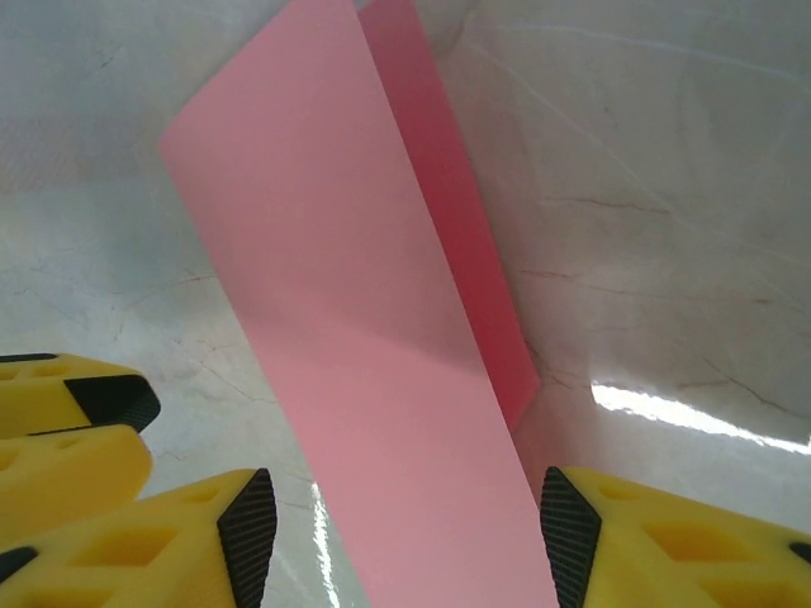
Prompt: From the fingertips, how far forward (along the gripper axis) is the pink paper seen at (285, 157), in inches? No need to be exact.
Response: ~2 inches

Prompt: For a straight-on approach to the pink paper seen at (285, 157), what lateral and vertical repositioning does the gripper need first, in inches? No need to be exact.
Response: Left: 1 inch, then up: 2 inches

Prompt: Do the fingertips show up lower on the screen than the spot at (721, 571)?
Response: No

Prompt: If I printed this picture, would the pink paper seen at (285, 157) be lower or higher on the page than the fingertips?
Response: Higher

